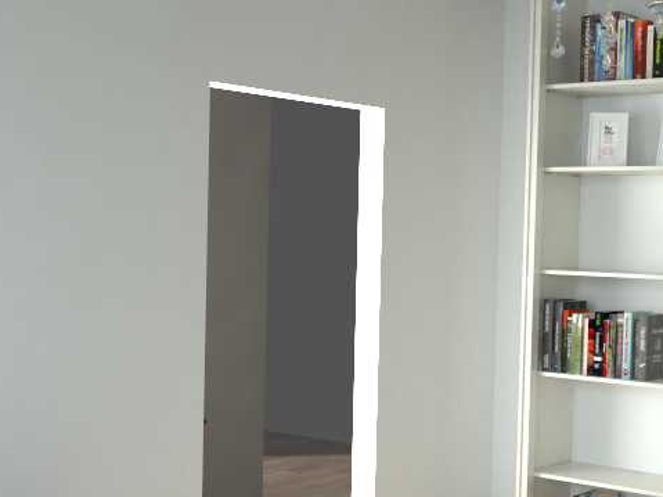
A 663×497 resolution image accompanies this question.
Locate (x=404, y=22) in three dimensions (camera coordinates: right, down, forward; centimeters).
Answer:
(29, -88, 484)

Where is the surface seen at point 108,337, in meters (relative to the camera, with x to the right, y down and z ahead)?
(-0.68, 0.27, 3.81)

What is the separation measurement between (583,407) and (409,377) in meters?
0.78

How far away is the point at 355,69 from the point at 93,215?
51.7 inches

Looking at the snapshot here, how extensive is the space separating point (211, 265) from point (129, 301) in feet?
8.03

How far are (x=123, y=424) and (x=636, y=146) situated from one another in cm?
237

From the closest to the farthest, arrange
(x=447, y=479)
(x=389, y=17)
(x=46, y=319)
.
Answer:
(x=46, y=319) → (x=389, y=17) → (x=447, y=479)

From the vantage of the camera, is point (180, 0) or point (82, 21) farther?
point (180, 0)

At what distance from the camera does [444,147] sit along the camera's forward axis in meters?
5.06

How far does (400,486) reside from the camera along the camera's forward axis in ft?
16.1

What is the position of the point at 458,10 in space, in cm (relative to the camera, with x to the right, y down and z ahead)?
(53, -99, 511)

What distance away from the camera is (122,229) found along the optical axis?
384 cm

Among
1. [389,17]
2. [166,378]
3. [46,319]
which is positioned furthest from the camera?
[389,17]

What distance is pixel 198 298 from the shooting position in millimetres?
4076

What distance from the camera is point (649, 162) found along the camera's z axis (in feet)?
16.1

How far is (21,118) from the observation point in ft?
11.7

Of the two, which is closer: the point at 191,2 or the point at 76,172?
the point at 76,172

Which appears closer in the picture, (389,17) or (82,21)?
(82,21)

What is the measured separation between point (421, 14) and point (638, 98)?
3.10ft

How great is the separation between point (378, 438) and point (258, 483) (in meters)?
1.97

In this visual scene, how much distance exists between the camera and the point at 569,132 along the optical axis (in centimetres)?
503

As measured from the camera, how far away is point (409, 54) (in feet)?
16.0

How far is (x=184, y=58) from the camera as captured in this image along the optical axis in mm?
4006
